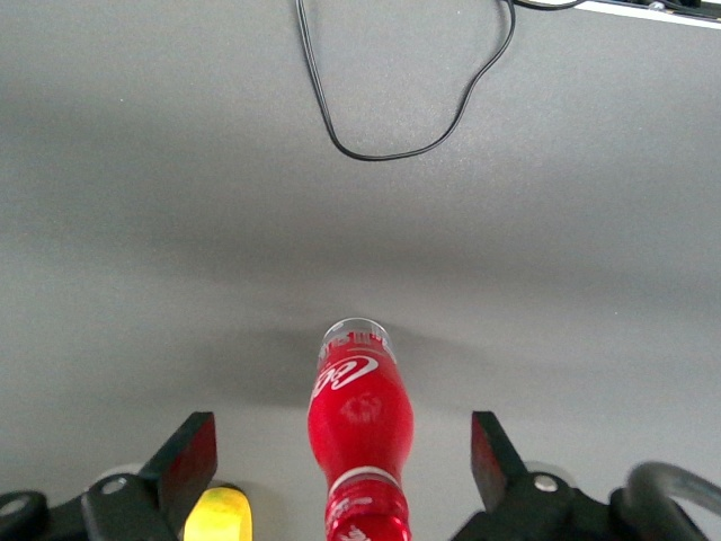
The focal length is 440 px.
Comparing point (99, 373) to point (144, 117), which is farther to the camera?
point (99, 373)

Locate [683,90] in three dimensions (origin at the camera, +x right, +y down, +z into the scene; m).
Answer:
(0.219, -0.124, 0.296)

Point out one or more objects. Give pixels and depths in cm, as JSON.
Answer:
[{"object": "coke bottle", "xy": [361, 434], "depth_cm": 16.8}]

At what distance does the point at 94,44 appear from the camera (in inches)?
10.71

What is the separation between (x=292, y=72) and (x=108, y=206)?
0.494 ft

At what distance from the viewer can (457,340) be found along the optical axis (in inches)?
12.31

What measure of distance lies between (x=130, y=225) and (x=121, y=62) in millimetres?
104

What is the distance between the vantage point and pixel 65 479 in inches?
12.28

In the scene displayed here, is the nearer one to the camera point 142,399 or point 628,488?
point 628,488

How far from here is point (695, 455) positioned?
337 mm

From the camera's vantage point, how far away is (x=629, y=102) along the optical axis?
295 mm

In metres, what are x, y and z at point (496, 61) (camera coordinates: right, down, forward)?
(0.087, -0.139, 0.286)

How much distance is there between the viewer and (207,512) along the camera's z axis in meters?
0.29

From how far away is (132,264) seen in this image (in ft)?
0.96

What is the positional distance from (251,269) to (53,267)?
133 mm

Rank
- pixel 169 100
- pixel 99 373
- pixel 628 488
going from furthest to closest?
pixel 99 373, pixel 169 100, pixel 628 488

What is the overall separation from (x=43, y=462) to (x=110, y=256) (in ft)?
0.53

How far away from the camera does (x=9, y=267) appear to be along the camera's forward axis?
0.29 m
